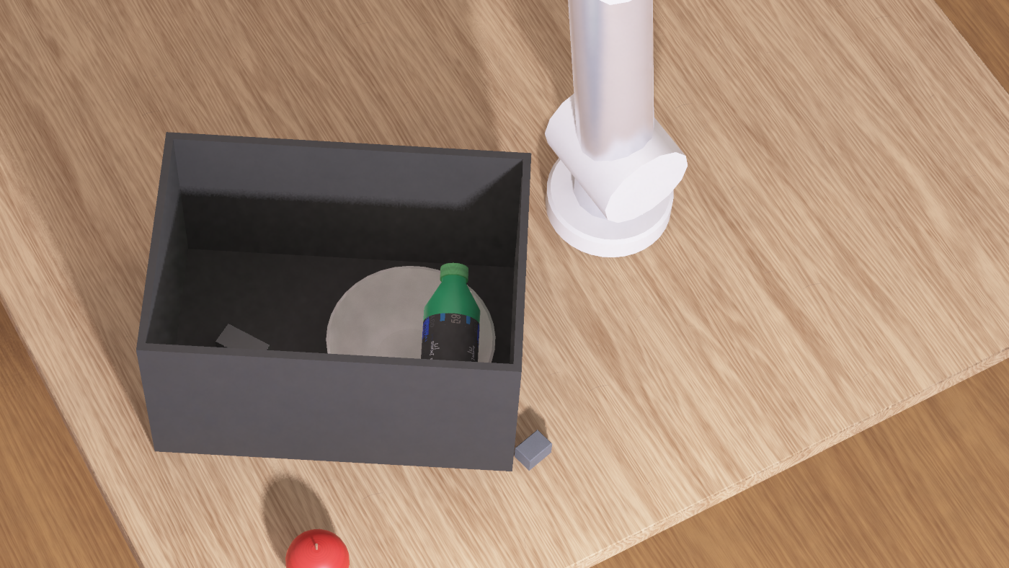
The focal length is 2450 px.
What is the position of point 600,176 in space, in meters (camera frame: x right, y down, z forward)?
(0.103, -0.115, 2.628)

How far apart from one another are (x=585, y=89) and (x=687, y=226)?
314mm

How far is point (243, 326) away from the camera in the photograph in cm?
267.5

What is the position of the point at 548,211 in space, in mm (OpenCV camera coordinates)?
(49, -82, 2755)

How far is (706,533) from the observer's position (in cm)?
327.1

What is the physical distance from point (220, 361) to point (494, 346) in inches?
13.13

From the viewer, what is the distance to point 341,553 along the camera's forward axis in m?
2.49

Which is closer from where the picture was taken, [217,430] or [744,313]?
[217,430]

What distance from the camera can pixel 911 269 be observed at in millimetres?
2750

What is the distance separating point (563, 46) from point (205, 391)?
2.229ft

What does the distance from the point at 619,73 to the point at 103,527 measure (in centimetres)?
114.3

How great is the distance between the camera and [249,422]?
2.53 meters

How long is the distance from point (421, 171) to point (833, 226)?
19.95 inches

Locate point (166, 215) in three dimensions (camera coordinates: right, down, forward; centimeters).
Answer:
(-34.8, -7.1, 252.0)

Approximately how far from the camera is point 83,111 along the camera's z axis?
281.5 centimetres

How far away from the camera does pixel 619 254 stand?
2.73m

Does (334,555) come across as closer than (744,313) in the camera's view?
Yes

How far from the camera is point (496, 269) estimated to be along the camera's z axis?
2.73 meters

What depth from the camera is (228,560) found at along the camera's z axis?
253.5 cm

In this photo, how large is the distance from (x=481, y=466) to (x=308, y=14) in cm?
63.3
